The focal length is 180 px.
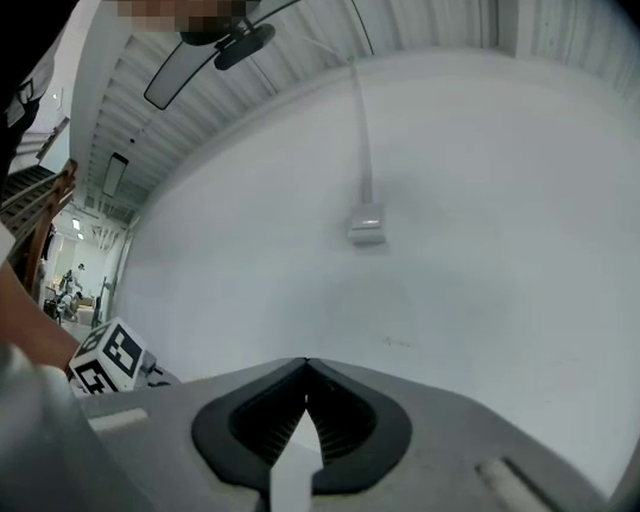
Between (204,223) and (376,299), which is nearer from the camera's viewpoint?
(376,299)

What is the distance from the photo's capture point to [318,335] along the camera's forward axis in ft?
1.311

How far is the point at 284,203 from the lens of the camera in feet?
1.924

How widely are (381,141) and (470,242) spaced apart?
39.5 cm

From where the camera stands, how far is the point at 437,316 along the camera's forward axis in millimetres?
314

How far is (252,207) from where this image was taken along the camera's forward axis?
2.154 ft

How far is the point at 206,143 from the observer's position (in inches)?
52.49

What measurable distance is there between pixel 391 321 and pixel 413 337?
5.8 centimetres

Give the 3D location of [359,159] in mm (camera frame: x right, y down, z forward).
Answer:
(122, -298, 517)

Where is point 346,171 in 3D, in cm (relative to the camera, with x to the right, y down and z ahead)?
(8.1, -25.9, 52.3)

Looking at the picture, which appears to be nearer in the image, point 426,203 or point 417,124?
point 426,203

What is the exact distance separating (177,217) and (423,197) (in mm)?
1398

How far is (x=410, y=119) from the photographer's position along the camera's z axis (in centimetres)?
49.2

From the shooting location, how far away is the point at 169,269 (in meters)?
0.857

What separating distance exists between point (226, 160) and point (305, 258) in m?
0.909

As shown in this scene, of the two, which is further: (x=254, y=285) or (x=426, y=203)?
(x=254, y=285)

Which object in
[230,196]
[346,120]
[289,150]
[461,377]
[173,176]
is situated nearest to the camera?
[461,377]

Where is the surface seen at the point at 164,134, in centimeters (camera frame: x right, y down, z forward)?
(-151.7, -125.9, 122.8)

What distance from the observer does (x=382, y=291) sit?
1.233 ft

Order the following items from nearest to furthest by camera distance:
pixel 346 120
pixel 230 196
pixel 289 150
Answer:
1. pixel 346 120
2. pixel 289 150
3. pixel 230 196

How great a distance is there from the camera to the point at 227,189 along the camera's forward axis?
0.800m

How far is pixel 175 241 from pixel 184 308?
1.666 feet

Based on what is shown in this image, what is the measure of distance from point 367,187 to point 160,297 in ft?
4.011
